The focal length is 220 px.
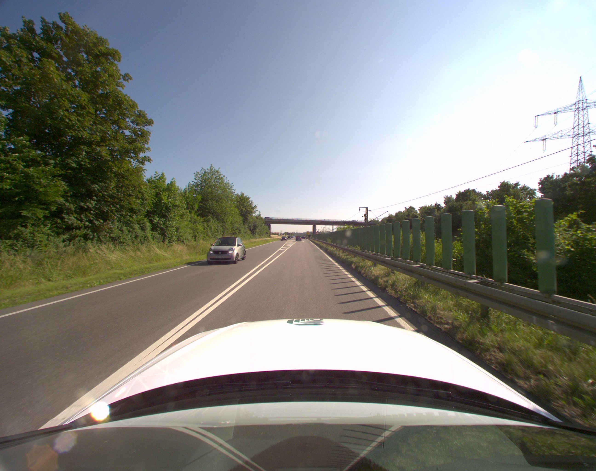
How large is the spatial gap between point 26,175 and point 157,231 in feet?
26.9

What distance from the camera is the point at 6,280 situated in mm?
6812

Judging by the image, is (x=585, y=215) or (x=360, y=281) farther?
(x=585, y=215)

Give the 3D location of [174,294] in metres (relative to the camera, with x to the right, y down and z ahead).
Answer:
(-3.44, 1.61, 6.00)

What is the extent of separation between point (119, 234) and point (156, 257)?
227cm

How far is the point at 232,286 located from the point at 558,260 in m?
8.17

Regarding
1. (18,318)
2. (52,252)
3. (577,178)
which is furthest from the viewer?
(577,178)

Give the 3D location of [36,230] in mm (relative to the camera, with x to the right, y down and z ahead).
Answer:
(-10858, -143, 9111)

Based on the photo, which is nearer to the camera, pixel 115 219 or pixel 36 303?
pixel 36 303

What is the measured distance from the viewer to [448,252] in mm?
4860

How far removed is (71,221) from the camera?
37.3 feet

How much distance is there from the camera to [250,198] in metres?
45.5

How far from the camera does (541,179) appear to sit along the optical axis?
37069 mm

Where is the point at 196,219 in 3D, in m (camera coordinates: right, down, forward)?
(-11.62, -1.55, 24.62)

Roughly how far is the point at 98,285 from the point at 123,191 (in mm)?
6355

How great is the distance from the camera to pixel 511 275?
18.1ft

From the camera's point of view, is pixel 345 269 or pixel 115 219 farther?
pixel 115 219

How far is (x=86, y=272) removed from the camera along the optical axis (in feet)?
30.2

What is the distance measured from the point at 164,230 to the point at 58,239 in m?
8.11

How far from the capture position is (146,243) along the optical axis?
49.6 ft

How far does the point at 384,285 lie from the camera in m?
6.57

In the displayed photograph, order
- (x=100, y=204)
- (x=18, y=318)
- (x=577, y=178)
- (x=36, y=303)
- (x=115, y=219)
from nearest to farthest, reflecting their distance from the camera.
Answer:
(x=18, y=318) < (x=36, y=303) < (x=100, y=204) < (x=115, y=219) < (x=577, y=178)

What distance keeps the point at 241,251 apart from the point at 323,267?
564cm
